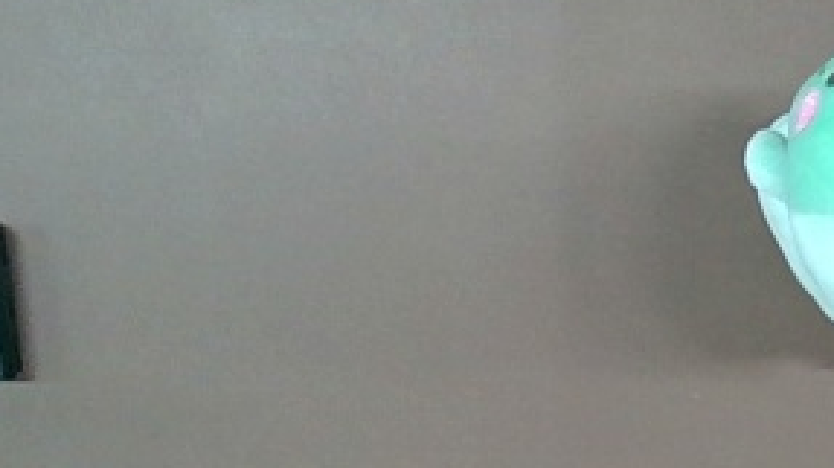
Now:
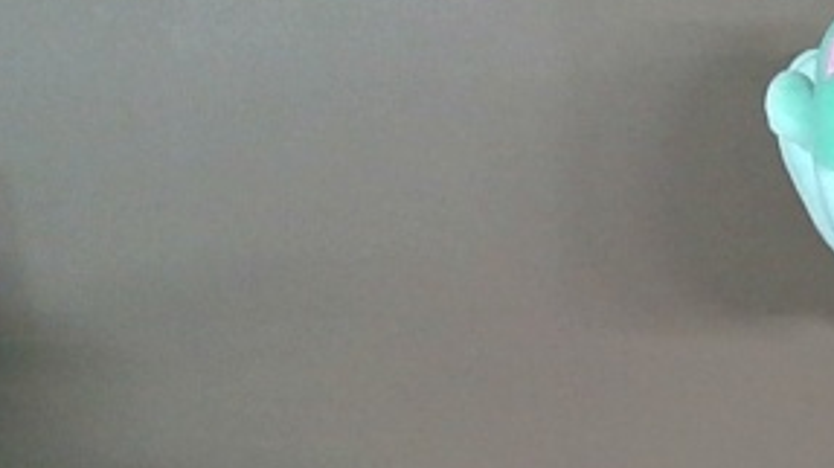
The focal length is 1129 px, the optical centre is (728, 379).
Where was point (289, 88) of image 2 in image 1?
[310, 152]
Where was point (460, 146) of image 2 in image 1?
[467, 204]
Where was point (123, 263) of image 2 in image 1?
[152, 313]
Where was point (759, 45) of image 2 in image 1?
[740, 109]
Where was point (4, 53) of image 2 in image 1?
[49, 122]
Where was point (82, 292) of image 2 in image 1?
[113, 341]
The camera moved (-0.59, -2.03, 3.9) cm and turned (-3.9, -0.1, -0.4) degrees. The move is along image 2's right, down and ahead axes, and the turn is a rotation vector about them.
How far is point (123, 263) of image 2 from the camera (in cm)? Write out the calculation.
Same point in image 1: (152, 313)
Lens distortion: small
Without the rotation = (152, 313) rotated by (3.9, 0.1, 0.4) degrees = (152, 232)
Shift in y = 232 - 263 = -31 px
Pixels from centre = 232 - 379 = -147 px
Depth = (focal length × move down - pixels from centre × move ahead) / shift = (1129 × (-2.03) - (-147) × 3.9) / (-31) = (-2291.87 - (-573.3)) / (-31) = -1718.57 / (-31) = 55.4 cm
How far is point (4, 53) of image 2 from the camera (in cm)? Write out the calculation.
Same point in image 1: (49, 122)
Lens distortion: too large to triangulate
Depth by eye ≈ 52.7 cm
